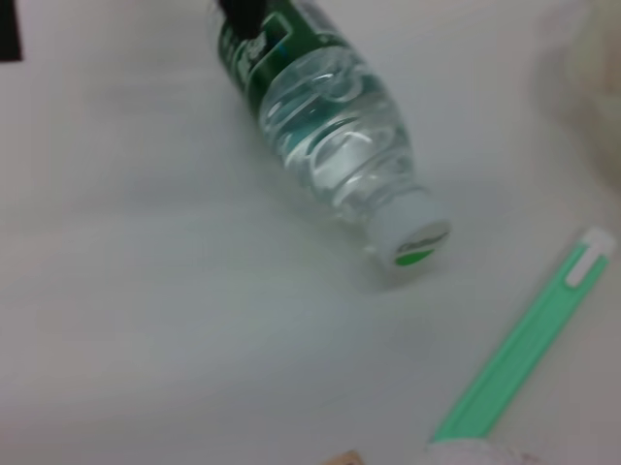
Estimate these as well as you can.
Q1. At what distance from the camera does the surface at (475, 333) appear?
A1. The estimated depth of the surface at (475, 333) from the camera is 24.9 centimetres.

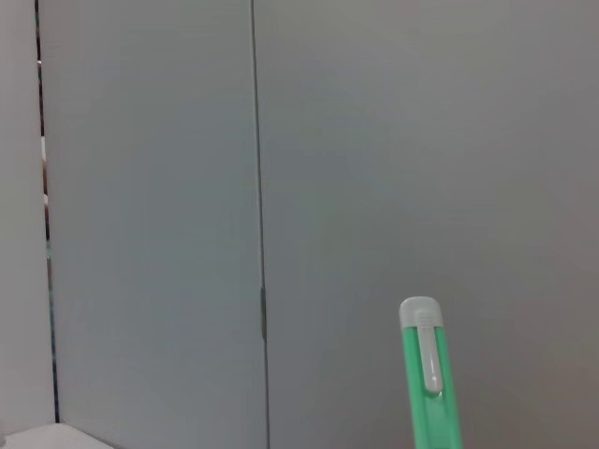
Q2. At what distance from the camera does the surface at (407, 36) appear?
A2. The estimated depth of the surface at (407, 36) from the camera is 40.4 centimetres.

